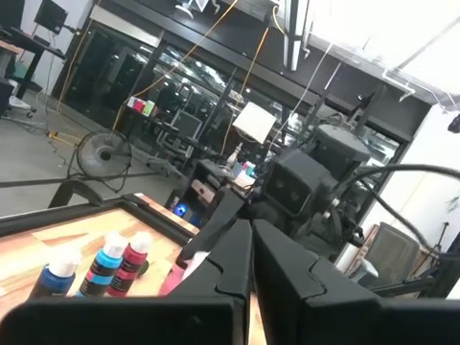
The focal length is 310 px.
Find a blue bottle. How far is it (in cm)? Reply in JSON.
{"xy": [57, 278], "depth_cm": 31.7}
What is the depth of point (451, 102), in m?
3.354
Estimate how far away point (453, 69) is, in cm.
299.3
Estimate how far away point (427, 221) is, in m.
3.390
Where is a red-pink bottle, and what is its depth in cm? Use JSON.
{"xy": [135, 252], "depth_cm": 45.4}
